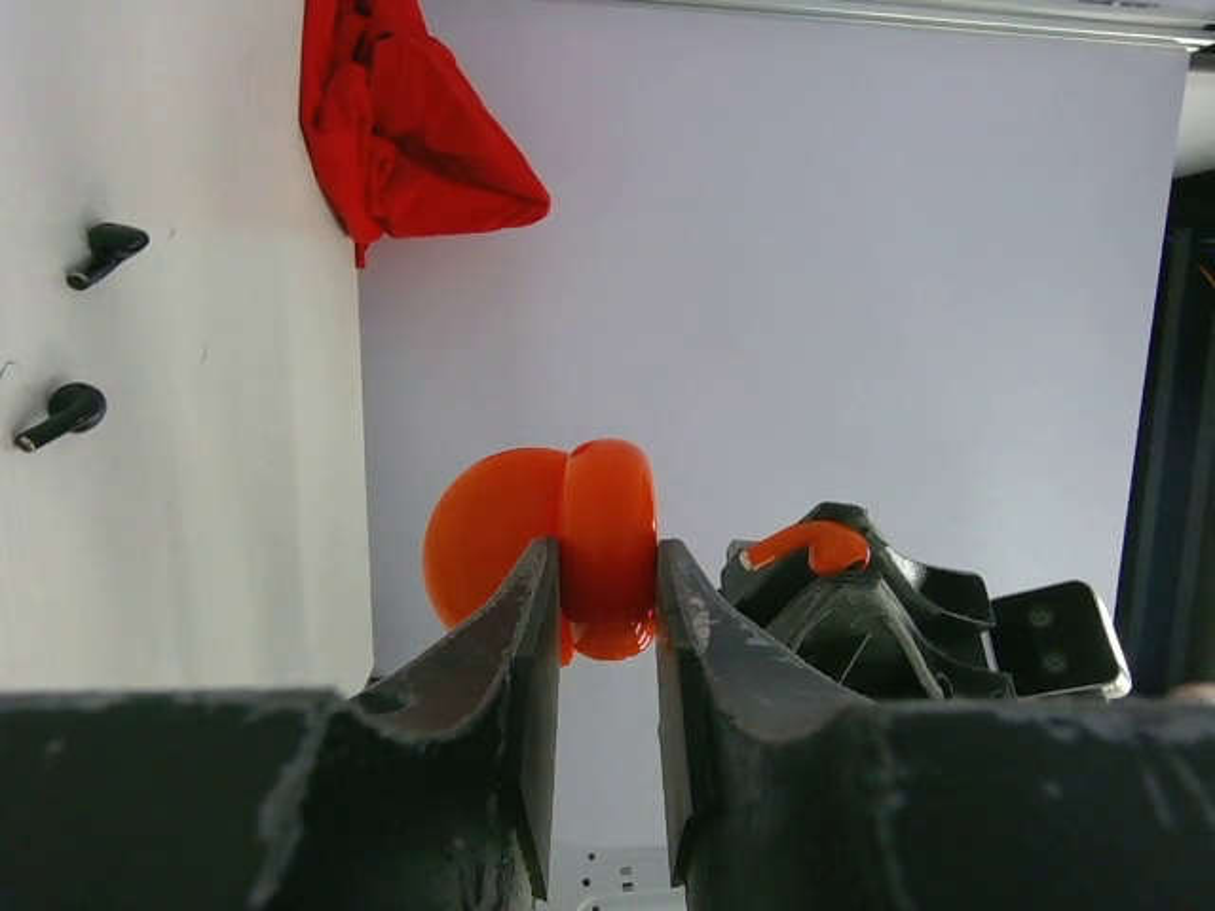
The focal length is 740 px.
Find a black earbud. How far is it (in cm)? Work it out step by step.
Pixel: (78, 407)
Endpoints: (32, 452), (95, 389)
Apparent size = √((95 − 32)² + (452 − 389)²) = 89 px
True size ≈ 2.7 cm
Depth = focal length × true size / apparent size = 740 × 2.7 / 89 = 22.4 cm
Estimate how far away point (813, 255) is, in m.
0.82
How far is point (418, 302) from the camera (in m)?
0.76
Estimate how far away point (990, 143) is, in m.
0.83
